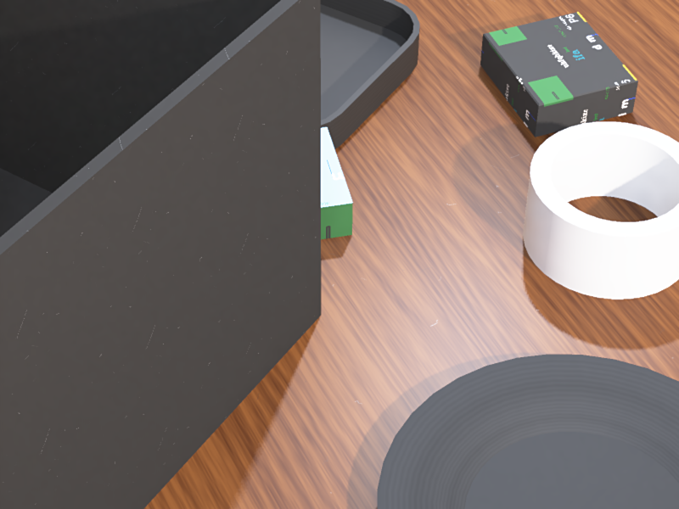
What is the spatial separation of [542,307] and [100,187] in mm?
329

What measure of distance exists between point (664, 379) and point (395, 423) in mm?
142

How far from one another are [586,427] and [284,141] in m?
0.22

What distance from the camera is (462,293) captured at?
869 millimetres

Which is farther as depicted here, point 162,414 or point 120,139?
point 162,414

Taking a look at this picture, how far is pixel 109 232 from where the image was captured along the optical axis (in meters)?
0.63

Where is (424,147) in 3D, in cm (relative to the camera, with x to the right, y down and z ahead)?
(5.3, -6.7, 96.0)

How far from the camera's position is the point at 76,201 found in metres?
0.60

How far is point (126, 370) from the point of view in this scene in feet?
2.26

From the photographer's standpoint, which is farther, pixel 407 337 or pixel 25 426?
pixel 407 337

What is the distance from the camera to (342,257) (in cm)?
88.9

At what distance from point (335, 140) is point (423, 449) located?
25.2 cm

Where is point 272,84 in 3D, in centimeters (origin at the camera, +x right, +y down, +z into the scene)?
(-3.1, -7.8, 70.1)

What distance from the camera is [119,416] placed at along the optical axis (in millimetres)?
700

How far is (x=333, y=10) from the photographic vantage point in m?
1.06

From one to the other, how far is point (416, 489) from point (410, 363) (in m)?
0.10

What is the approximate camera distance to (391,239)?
900 mm

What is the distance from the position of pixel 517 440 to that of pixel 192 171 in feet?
0.77

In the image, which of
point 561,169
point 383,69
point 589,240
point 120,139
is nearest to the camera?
point 120,139

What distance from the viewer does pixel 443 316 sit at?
33.68 inches

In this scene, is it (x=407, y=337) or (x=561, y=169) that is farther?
(x=561, y=169)

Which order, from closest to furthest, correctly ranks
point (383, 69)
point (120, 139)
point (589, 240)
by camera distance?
point (120, 139) → point (589, 240) → point (383, 69)

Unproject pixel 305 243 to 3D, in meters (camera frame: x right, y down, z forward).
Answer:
(-0.017, -0.006, 0.801)
